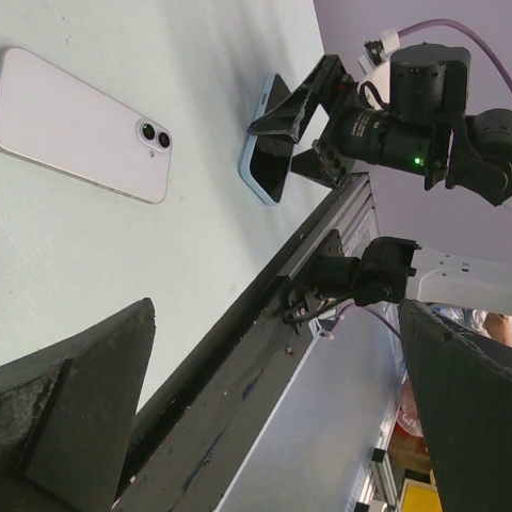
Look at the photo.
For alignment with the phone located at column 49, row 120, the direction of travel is left.
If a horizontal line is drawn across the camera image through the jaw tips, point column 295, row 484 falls below it.
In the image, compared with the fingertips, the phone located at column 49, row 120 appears higher.
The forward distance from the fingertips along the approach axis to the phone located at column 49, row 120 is 17.9 centimetres.
